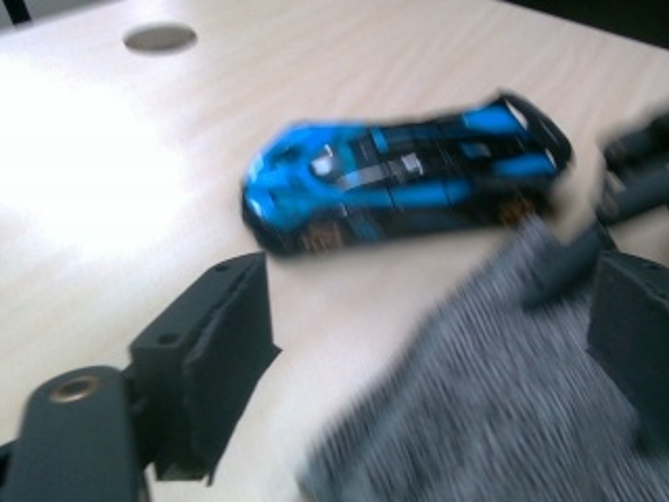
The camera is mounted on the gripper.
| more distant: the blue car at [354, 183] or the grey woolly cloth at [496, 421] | blue car |
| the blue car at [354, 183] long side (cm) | 15.2 |
